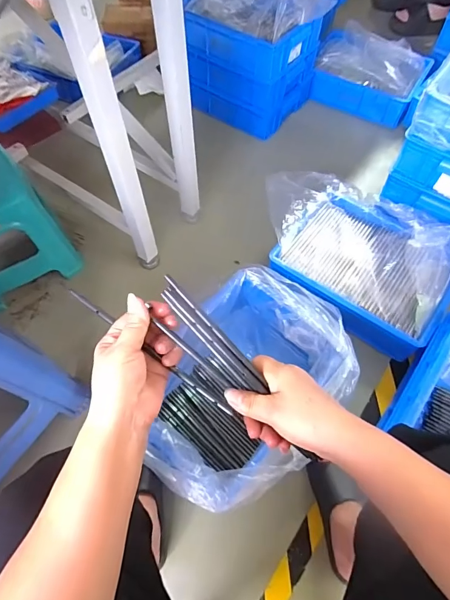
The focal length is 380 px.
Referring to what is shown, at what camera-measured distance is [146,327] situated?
36.9 cm

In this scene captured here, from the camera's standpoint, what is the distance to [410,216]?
98.3 cm

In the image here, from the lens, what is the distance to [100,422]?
0.328 metres

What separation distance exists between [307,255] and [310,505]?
1.862 ft

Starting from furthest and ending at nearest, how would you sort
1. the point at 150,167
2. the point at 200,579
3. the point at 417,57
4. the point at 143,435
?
the point at 417,57 → the point at 150,167 → the point at 200,579 → the point at 143,435

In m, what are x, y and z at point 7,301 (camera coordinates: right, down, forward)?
(-0.594, 0.004, 1.038)

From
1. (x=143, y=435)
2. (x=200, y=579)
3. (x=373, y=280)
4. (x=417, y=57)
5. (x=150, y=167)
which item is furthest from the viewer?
(x=417, y=57)

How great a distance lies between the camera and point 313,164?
1.301 metres

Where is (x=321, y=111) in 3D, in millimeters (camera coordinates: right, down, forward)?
(362, -708, 1429)

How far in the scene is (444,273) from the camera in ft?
2.993

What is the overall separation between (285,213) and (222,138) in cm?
31.1

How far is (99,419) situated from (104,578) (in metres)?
0.122

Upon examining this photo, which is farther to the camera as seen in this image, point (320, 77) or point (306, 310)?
point (320, 77)

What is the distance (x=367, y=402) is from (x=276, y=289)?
0.336 meters

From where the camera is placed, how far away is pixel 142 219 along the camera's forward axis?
897mm

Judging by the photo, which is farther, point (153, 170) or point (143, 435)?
point (153, 170)

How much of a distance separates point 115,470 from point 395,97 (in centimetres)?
151.2

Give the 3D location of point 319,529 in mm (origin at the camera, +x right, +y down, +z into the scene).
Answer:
(184, 448, 741)

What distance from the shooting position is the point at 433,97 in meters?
0.793

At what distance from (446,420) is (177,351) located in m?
0.610

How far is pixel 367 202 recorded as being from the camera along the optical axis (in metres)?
1.050

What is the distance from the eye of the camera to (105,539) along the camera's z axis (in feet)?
1.006

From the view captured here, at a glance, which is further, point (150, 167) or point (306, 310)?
point (150, 167)
